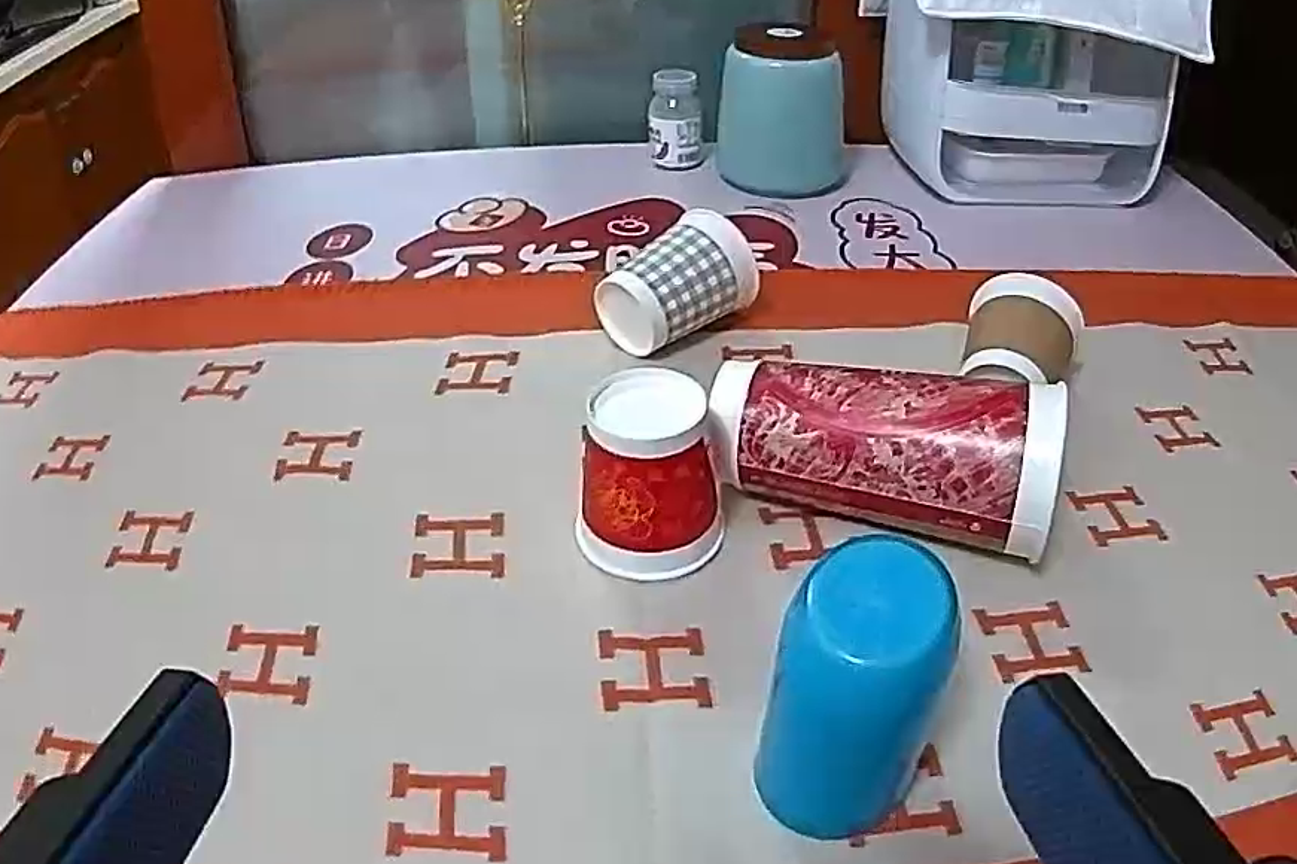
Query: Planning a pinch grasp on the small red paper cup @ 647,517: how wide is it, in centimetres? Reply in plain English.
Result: 5.9 centimetres wide.
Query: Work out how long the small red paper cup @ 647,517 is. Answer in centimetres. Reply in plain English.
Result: It's 9.8 centimetres long.
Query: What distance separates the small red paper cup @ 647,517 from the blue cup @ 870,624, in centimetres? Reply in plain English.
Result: Somewhere around 15.0 centimetres.
